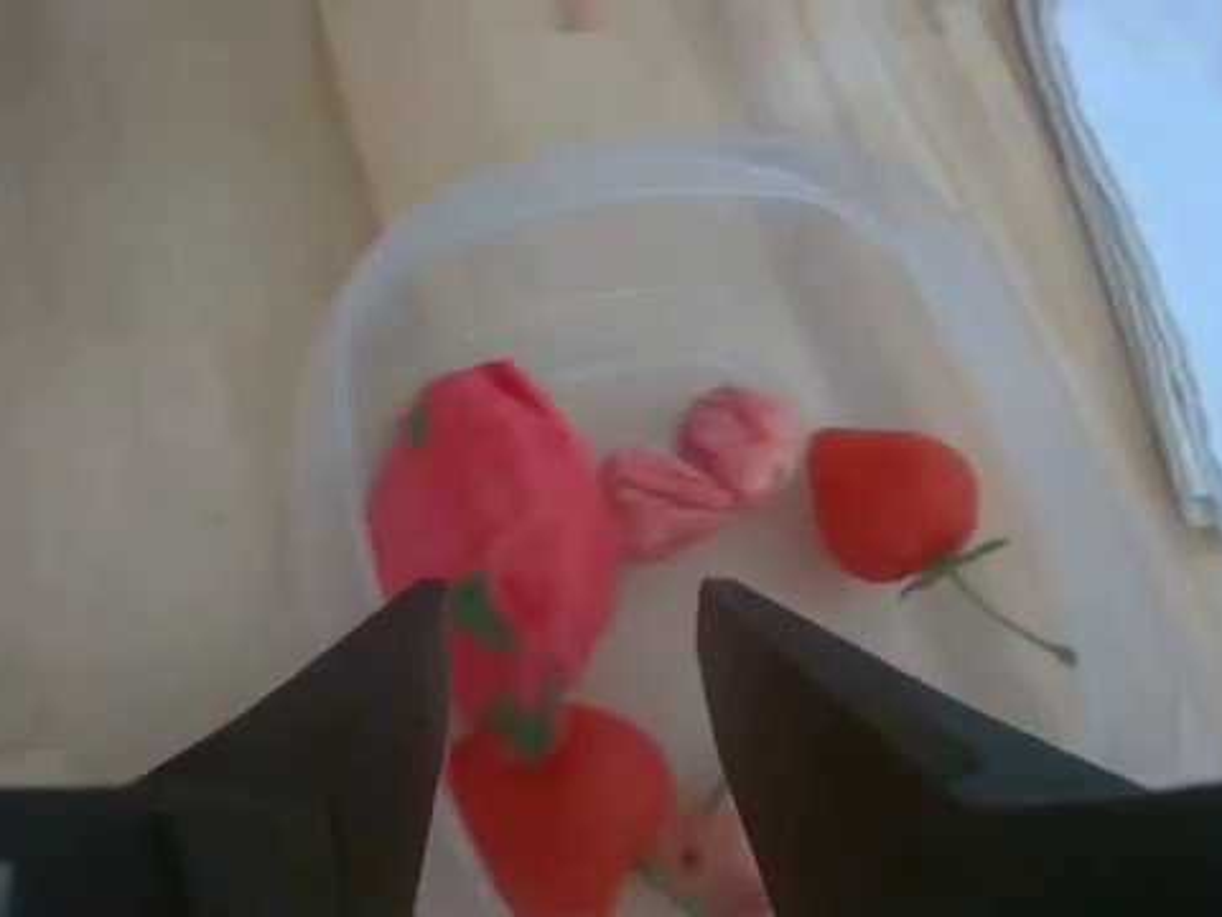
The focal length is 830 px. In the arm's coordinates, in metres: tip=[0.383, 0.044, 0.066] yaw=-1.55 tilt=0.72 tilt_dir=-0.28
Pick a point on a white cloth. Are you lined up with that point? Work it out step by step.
White cloth: pixel (1179, 154)
Spot straight below the gripper: (537, 625)
Error right in the picture ≈ 0.268 m
Error up in the picture ≈ 0.189 m
Picture right, in the arm's axes = (cos(yaw), sin(yaw)) = (cos(-1.55), sin(-1.55)) = (0.021, -1.000)
Picture up, in the arm's axes = (-sin(yaw), cos(yaw)) = (1.000, 0.021)
Move = error right × picture right + error up × picture up = 0.268 × (0.021, -1.000) + 0.189 × (1.000, 0.021) = (0.195, -0.264) m
Goal = tip + move = (0.383, 0.044) + (0.195, -0.264) = (0.578, -0.220) m
Length of the move = √(0.195² + (-0.264)²) = 0.328 m
Lined up (within 0.02 m)? 0.328 ≥ 0.02, so no
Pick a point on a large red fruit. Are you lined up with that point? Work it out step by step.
Large red fruit: pixel (568, 811)
Spot straight below the gripper: (537, 625)
Error right in the picture ≈ 0.011 m
Error up in the picture ≈ -0.028 m
Picture right, in the arm's axes = (cos(yaw), sin(yaw)) = (cos(-1.55), sin(-1.55)) = (0.021, -1.000)
Picture up, in the arm's axes = (-sin(yaw), cos(yaw)) = (1.000, 0.021)
Move = error right × picture right + error up × picture up = 0.011 × (0.021, -1.000) + (-0.028) × (1.000, 0.021) = (-0.028, -0.012) m
Goal = tip + move = (0.383, 0.044) + (-0.028, -0.012) = (0.355, 0.032) m
Length of the move = √((-0.028)² + (-0.012)²) = 0.030 m
Lined up (within 0.02 m)? 0.030 ≥ 0.02, so no
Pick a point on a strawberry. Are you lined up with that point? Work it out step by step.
Strawberry: pixel (889, 480)
Spot straight below the gripper: (537, 625)
Error right in the picture ≈ 0.094 m
Error up in the picture ≈ 0.040 m
Picture right, in the arm's axes = (cos(yaw), sin(yaw)) = (cos(-1.55), sin(-1.55)) = (0.021, -1.000)
Picture up, in the arm's axes = (-sin(yaw), cos(yaw)) = (1.000, 0.021)
Move = error right × picture right + error up × picture up = 0.094 × (0.021, -1.000) + 0.040 × (1.000, 0.021) = (0.042, -0.093) m
Goal = tip + move = (0.383, 0.044) + (0.042, -0.093) = (0.425, -0.049) m
Length of the move = √(0.042² + (-0.093)²) = 0.102 m
Lined up (within 0.02 m)? 0.102 ≥ 0.02, so no
